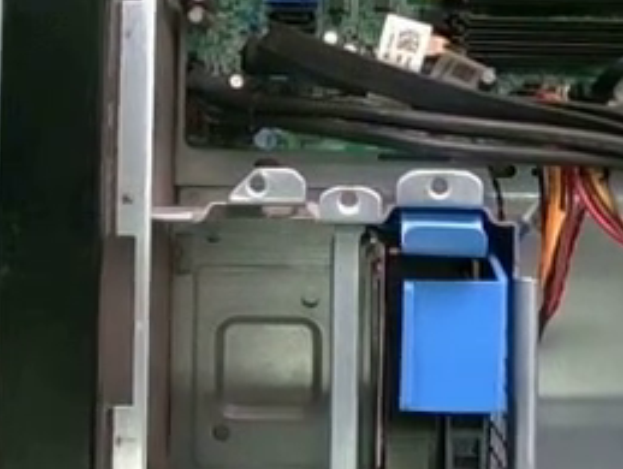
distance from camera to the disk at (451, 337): 7 inches
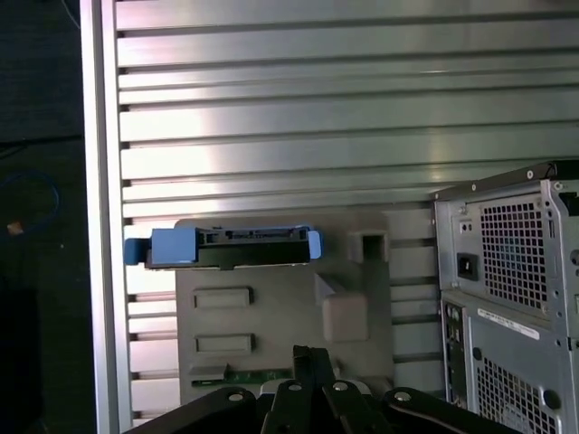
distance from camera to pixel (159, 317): 14 inches
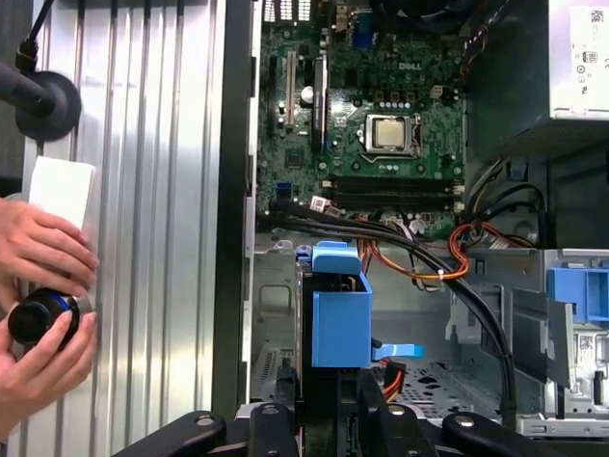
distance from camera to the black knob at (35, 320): 15 inches
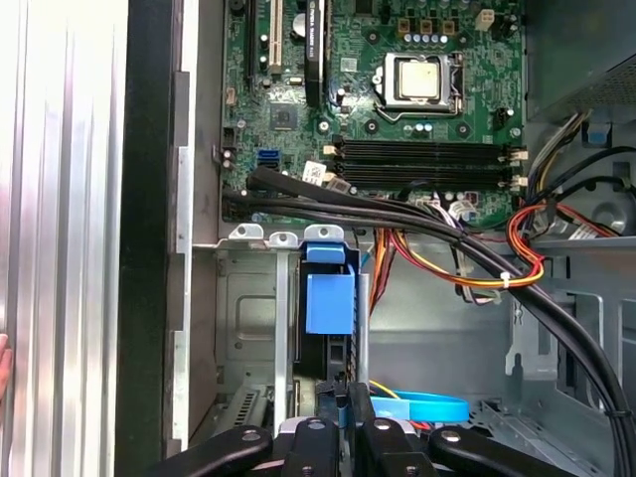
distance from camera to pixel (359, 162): 12 inches
